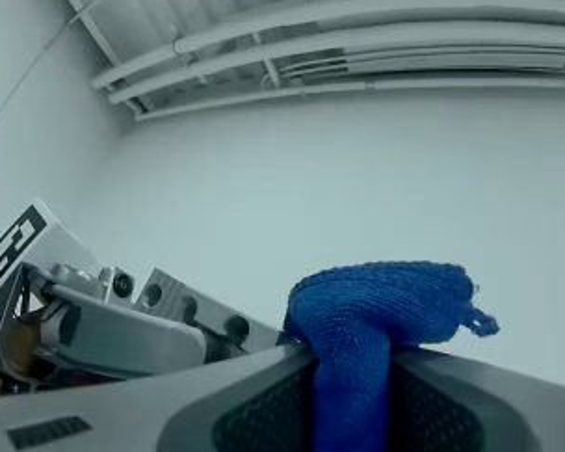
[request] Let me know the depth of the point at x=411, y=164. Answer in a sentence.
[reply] From the lens, the point at x=411, y=164 is about 43.2 inches away.
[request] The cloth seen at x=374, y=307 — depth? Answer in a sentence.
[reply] The cloth seen at x=374, y=307 appears at a camera distance of 3.4 inches.
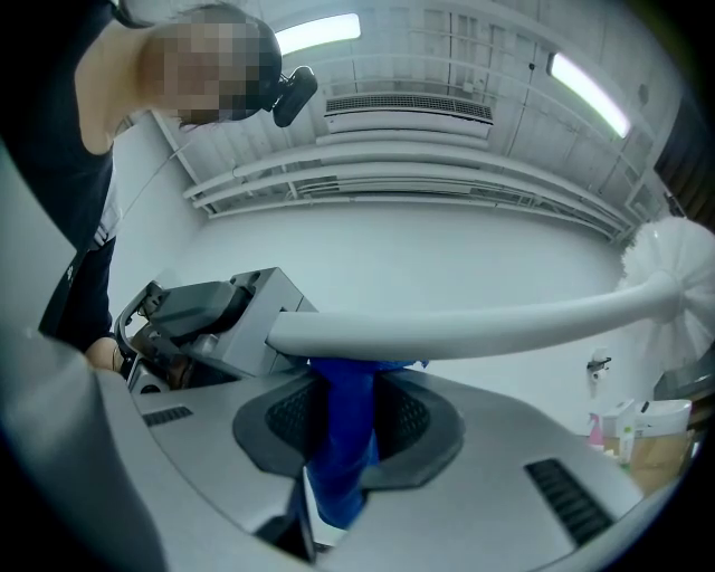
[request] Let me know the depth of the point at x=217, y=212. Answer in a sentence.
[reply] From the lens, the point at x=217, y=212 is about 70.3 inches away.
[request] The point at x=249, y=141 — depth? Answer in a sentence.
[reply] The point at x=249, y=141 appears at a camera distance of 49.6 inches.
